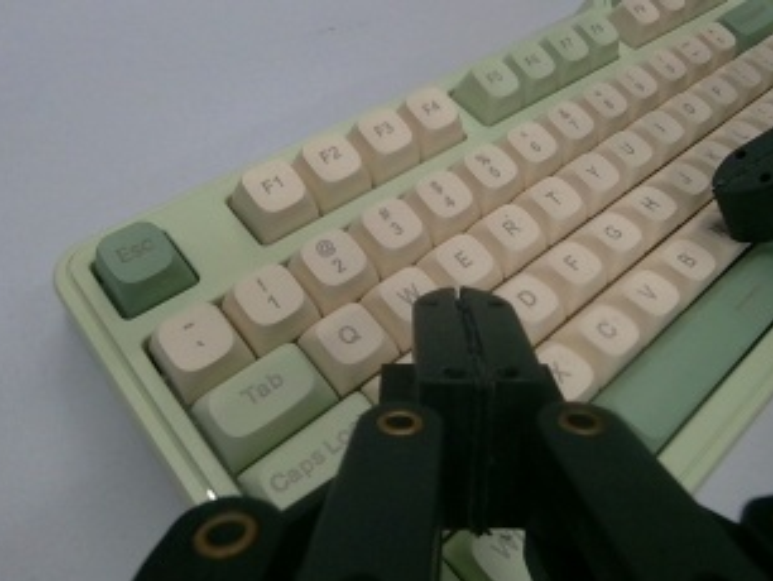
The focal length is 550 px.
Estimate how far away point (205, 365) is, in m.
0.119
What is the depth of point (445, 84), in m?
0.188
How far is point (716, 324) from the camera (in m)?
0.143
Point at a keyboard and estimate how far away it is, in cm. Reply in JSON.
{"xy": [511, 183], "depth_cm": 16.1}
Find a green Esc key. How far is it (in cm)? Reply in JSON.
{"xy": [145, 271], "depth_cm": 12.7}
